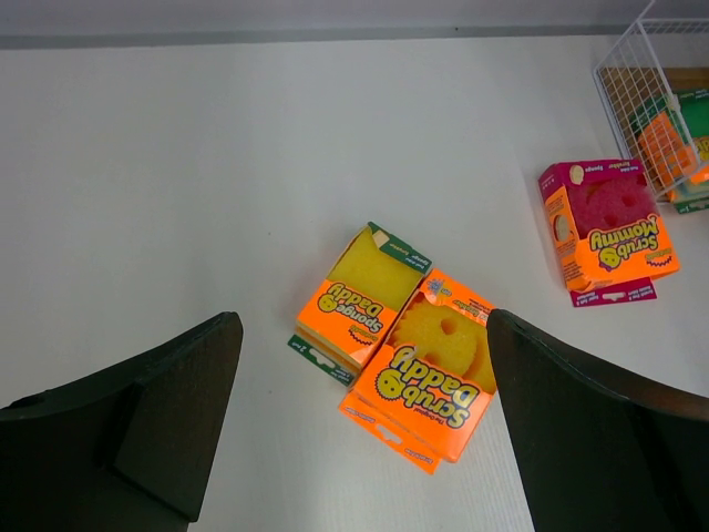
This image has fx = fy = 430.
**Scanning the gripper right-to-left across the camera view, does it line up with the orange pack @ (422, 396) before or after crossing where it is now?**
Before

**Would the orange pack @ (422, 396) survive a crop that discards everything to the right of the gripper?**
No

